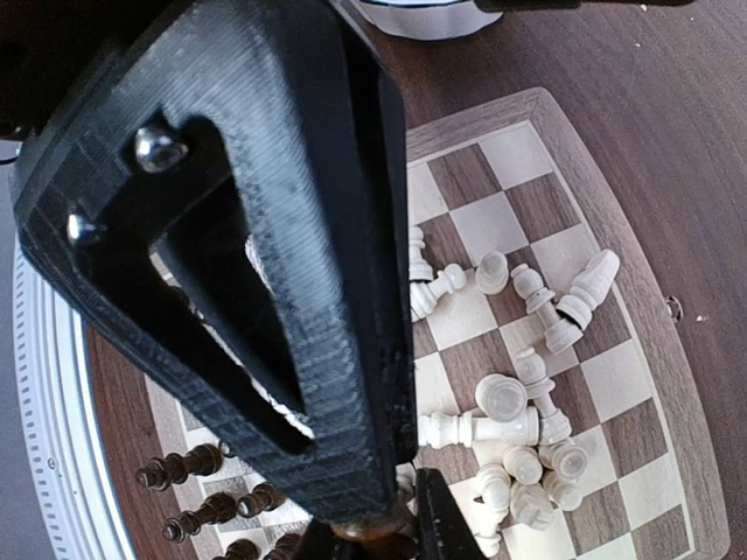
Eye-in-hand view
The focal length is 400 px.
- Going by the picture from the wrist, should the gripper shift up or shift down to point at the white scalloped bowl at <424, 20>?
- up
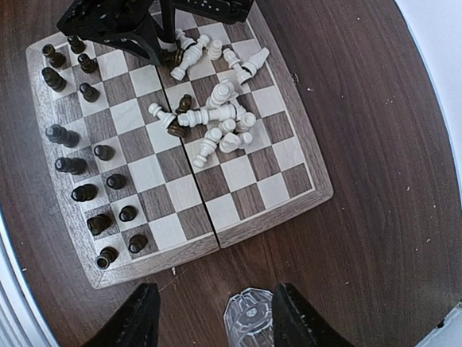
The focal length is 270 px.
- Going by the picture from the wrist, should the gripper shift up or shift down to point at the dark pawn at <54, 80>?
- up
